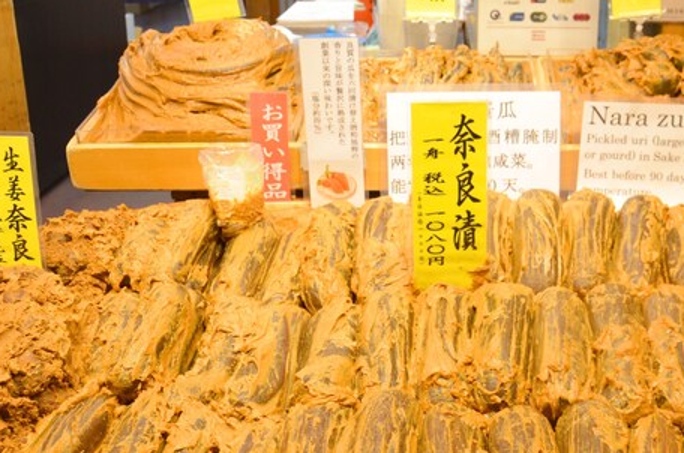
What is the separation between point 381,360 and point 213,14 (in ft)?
5.05

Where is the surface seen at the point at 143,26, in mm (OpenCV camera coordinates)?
(-1723, -1754, 8818)

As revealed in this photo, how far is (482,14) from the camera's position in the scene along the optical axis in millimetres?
3220

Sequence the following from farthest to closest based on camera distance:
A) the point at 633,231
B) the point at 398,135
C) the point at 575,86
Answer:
the point at 575,86
the point at 398,135
the point at 633,231

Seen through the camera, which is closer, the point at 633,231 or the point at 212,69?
the point at 633,231

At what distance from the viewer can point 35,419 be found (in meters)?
1.70

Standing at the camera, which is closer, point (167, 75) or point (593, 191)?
point (593, 191)

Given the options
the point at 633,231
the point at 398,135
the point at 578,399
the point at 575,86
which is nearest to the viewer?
the point at 578,399

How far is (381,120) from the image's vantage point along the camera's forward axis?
2.58m

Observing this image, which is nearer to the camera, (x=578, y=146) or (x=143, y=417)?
(x=143, y=417)

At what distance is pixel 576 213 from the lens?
76.2 inches

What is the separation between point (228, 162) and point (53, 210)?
3.79m

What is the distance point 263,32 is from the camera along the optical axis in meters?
2.94

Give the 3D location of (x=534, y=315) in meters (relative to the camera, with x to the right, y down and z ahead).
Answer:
(0.35, 0.16, 1.74)

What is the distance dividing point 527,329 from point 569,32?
5.81 feet

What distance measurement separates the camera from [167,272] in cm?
194

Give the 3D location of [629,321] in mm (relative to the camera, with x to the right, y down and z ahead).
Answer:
(508, 169, 1693)

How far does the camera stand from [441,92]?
2277 millimetres

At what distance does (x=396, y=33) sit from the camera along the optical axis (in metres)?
4.38

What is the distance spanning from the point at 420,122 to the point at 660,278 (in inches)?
22.2

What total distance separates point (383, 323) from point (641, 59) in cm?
134

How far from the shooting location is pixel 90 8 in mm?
6441

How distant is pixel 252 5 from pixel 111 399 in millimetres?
7839
